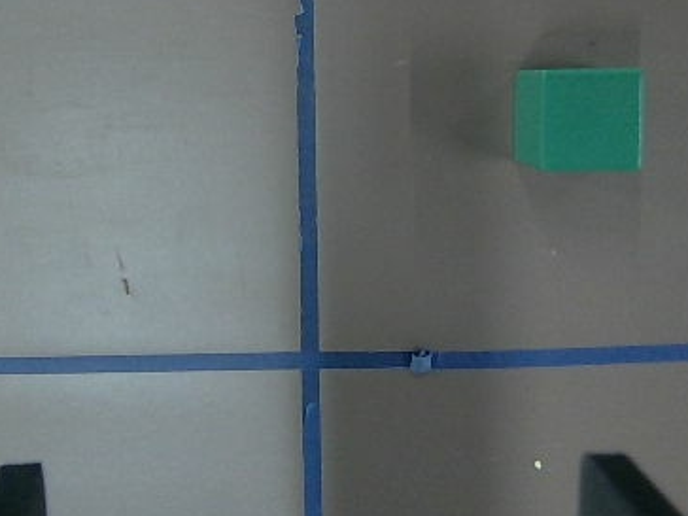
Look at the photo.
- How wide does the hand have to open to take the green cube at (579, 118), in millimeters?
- 61 millimeters
